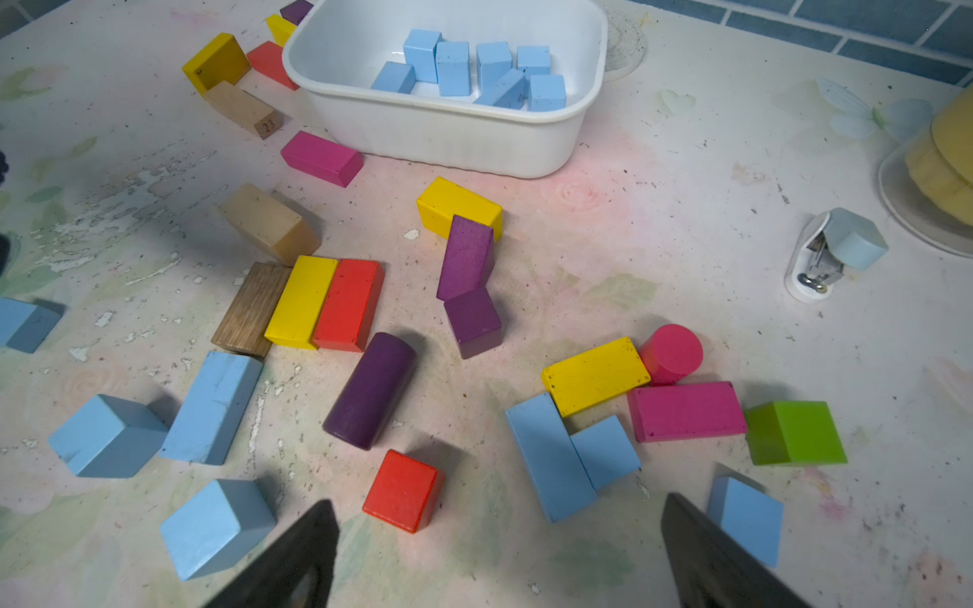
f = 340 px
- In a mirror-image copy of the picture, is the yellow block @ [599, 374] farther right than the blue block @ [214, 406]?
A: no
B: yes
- A
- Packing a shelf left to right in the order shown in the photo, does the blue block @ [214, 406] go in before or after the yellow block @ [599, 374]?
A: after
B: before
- B
